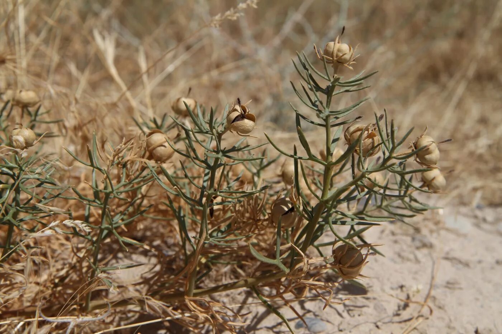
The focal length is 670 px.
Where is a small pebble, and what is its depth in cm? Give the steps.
Location: (312, 325)
Edge pixels: (296, 323), (327, 327)
Apparent size = √((327 − 296)² + (327 − 323)²) = 31 px
Real size ≈ 1.1 cm
Distance from the camera = focal length × real size / apparent size = 670 × 1.1 / 31 = 23.8 cm
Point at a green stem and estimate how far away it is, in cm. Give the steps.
Location: (204, 218)
Edge pixels: (189, 296), (225, 129)
Apparent size = √((225 − 189)² + (296 − 129)²) = 171 px
Real size ≈ 4.7 cm
Distance from the camera = focal length × real size / apparent size = 670 × 4.7 / 171 = 18.4 cm
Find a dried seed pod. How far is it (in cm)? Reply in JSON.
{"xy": [349, 261], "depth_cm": 18.3}
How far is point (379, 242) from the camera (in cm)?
27.7
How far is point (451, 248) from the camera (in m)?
0.28
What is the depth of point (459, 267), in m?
0.27
